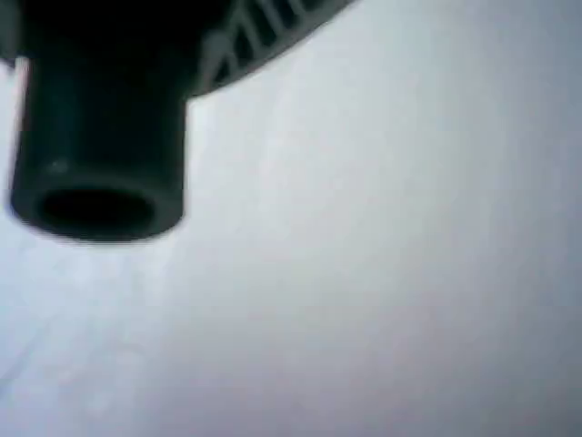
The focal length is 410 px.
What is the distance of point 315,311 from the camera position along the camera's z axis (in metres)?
0.23

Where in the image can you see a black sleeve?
[95, 137]

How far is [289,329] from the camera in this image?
0.740 ft
